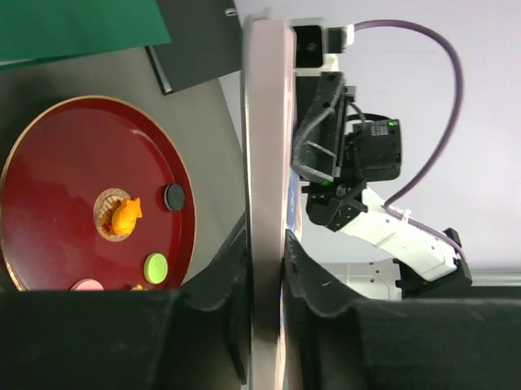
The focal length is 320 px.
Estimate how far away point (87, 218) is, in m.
0.383
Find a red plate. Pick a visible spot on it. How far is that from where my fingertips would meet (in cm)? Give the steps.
Where the fingertips would meet: at (266, 236), depth ≈ 14.9 cm
Red plate: at (91, 145), depth ≈ 39.9 cm
Ahead = object depth − fingertip depth = 39.9 − 14.9 = 25.0 cm
Right of the fingertips ≈ -22.0 cm
Down from the fingertips ≈ -8.2 cm
Straight-line distance = √(ahead² + right² + down²) = √(25.0² + (-22.0)² + (-8.2)²) = 34.3 cm
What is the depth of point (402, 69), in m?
0.685
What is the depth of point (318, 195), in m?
0.399
